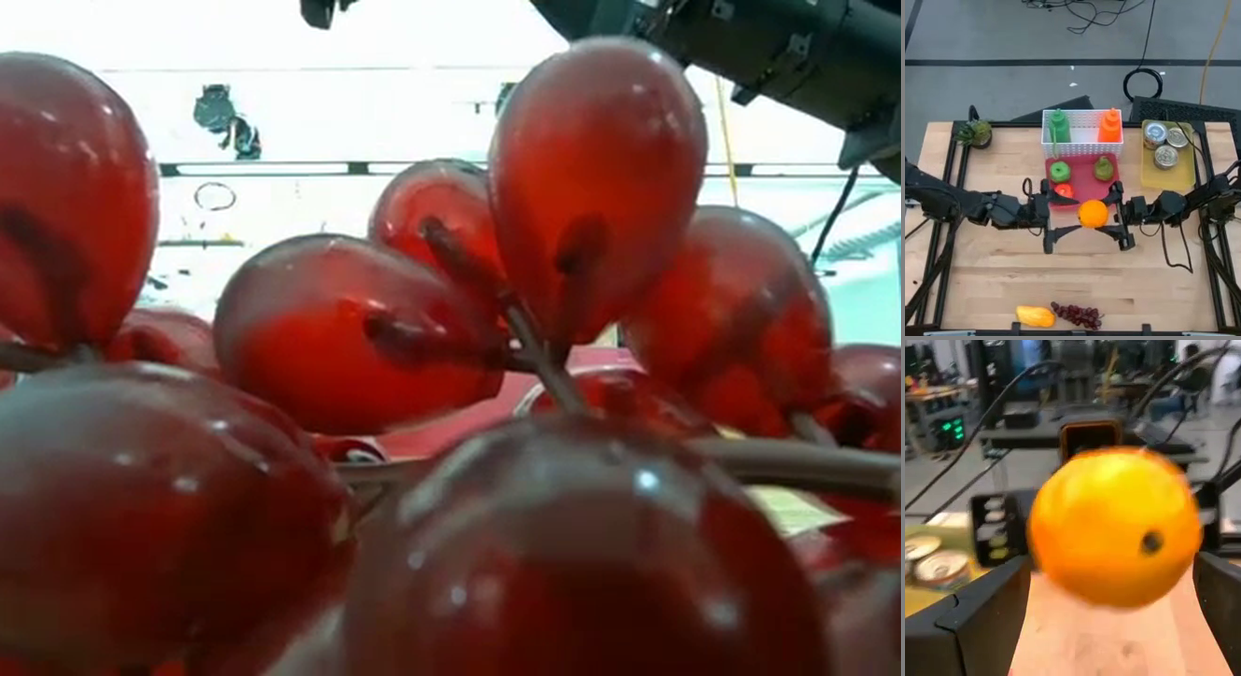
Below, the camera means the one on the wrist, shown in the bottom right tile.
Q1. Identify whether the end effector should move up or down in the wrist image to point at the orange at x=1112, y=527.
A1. Up.

